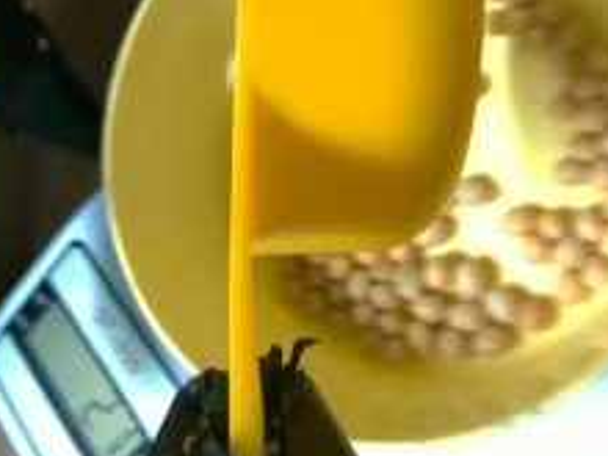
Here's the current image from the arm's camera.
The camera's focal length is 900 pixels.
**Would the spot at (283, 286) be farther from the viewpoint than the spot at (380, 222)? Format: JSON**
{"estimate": true}

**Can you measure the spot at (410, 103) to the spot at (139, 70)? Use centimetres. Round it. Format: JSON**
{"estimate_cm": 10}

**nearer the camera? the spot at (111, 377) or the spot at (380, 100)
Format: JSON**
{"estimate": "spot at (380, 100)"}

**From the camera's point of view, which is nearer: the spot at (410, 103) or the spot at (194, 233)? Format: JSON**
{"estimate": "spot at (410, 103)"}

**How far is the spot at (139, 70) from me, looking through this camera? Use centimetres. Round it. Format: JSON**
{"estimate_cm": 19}

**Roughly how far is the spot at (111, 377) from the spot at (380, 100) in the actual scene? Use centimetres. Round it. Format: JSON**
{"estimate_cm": 18}

